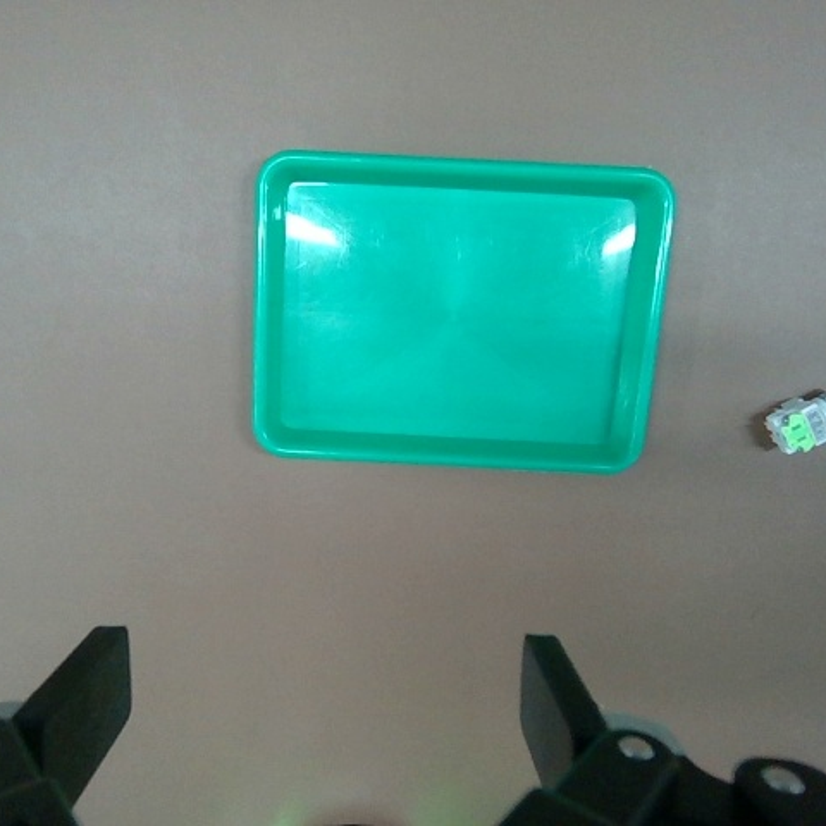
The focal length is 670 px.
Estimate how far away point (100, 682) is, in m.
0.135
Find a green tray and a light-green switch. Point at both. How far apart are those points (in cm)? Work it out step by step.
Green tray: pixel (269, 310), depth ~ 56.3 cm
Light-green switch: pixel (806, 425), depth ~ 56.7 cm
Difference across the image ~ 46.9 cm
Depth difference = 56.7 - 56.3 = 0.4 cm
Distance = sqrt(difference across the image**2 + depth difference**2) = sqrt(46.9**2 + 0.4**2) = 46.9 cm
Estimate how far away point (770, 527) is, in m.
0.616
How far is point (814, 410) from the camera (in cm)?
56.5
